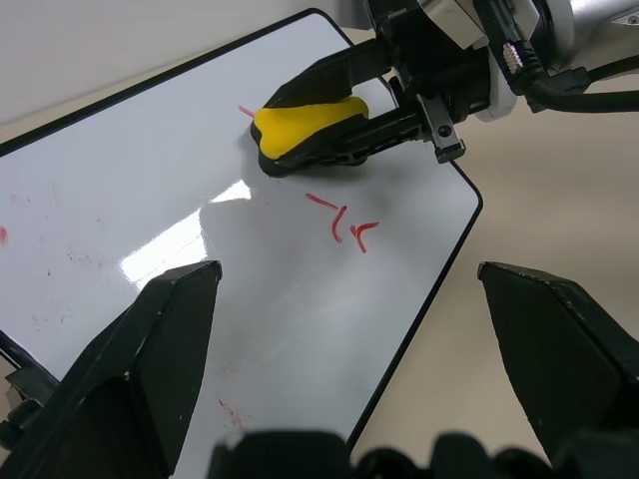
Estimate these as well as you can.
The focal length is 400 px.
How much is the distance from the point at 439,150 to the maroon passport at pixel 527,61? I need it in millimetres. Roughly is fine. no maroon passport in view
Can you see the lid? no
the depth at the point at 575,414? I need it in millimetres. Roughly is fine. 67 millimeters
Where in the image do you see any drawings, and how far from the camera (in millimetres)? 336,232, 223 millimeters
Find an eraser and give the pixel. 305,122
